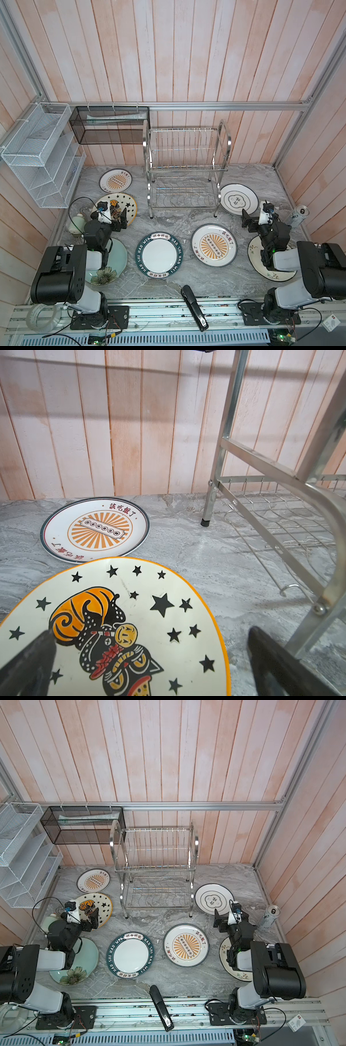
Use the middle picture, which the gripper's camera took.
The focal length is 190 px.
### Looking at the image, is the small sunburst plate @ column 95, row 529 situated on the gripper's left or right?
left

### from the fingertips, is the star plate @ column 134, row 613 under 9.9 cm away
no

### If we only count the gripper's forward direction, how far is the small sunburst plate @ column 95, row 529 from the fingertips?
around 24.6 cm

